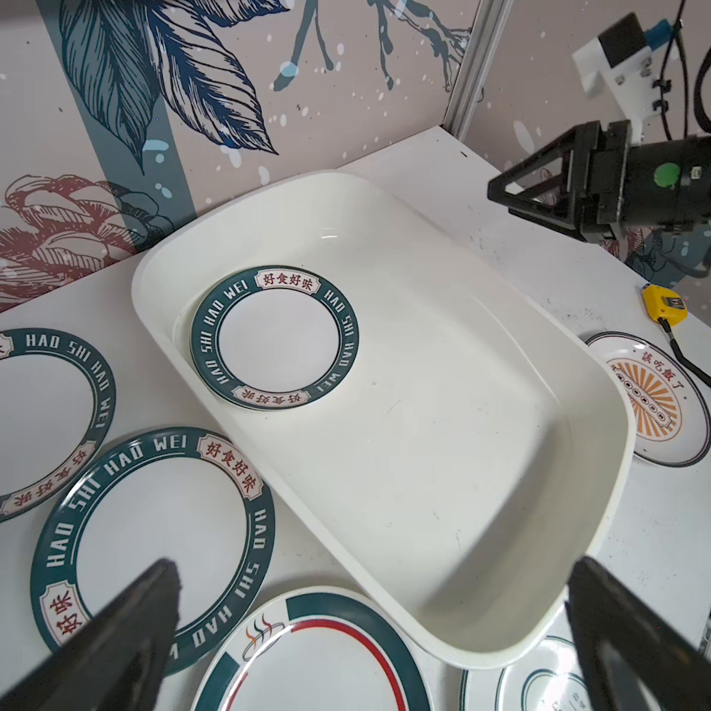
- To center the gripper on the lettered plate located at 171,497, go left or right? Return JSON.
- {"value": "left"}
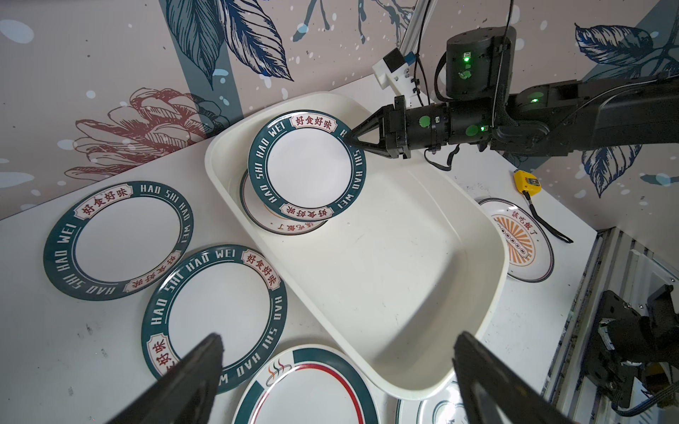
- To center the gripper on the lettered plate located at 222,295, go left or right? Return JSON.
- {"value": "left"}
